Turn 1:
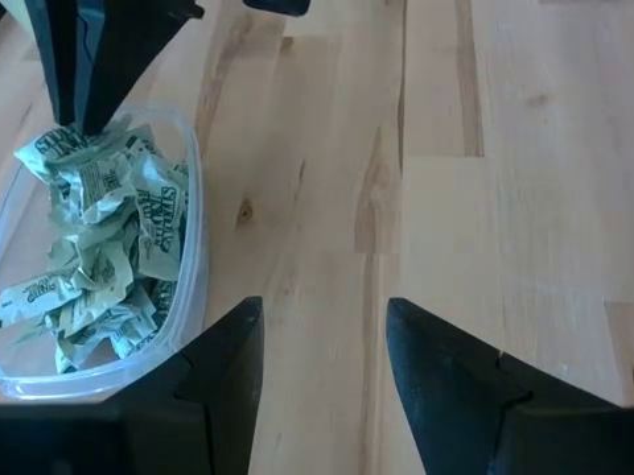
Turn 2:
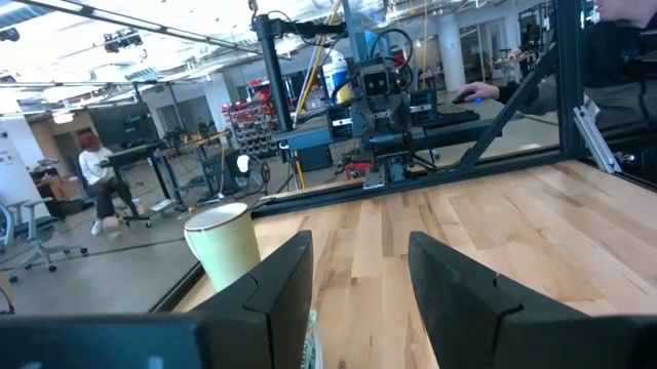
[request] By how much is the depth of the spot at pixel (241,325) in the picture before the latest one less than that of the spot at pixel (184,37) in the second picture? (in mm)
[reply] 3494 millimeters
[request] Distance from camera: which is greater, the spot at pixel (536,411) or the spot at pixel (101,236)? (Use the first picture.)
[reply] The spot at pixel (101,236)
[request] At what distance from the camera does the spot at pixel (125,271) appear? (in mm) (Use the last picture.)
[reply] 2504 millimeters
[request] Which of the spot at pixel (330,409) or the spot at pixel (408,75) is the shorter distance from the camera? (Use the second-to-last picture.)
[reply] The spot at pixel (330,409)
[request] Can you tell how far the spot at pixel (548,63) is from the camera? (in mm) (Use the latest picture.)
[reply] 539 millimeters
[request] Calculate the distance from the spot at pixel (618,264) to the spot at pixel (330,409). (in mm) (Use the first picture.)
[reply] 146 millimeters
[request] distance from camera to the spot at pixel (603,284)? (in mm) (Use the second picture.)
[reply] 281 millimeters
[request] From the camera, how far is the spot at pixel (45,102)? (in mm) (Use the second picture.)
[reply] 3718 millimeters
